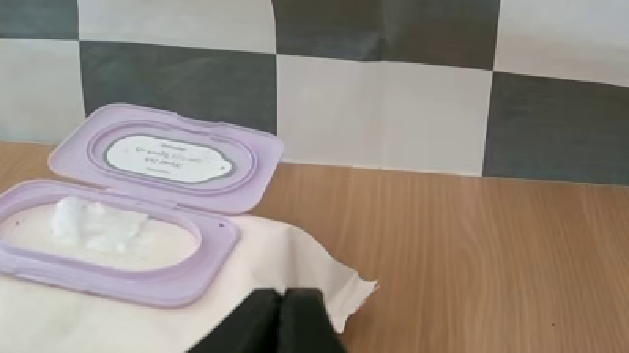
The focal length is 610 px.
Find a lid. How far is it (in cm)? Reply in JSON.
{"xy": [148, 153], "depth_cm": 32.0}
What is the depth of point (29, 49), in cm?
46.5
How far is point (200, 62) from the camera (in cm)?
45.7
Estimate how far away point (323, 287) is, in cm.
28.5
